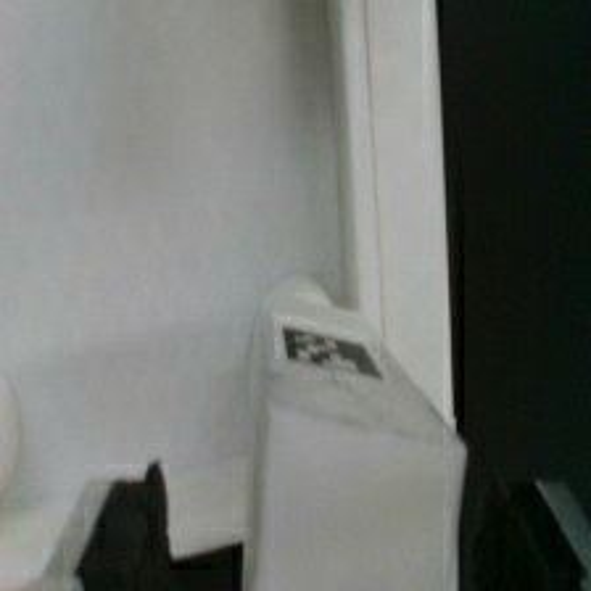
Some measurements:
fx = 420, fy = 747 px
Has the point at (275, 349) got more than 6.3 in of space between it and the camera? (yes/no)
No.
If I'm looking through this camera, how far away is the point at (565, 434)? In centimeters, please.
Close to 16.6 cm.
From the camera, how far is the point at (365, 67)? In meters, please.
About 0.121 m.
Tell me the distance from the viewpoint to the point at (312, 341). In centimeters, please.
Somewhere near 9.7 cm.
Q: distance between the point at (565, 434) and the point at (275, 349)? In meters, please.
0.139 m or so.
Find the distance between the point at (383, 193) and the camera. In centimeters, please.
Approximately 12.5 cm.
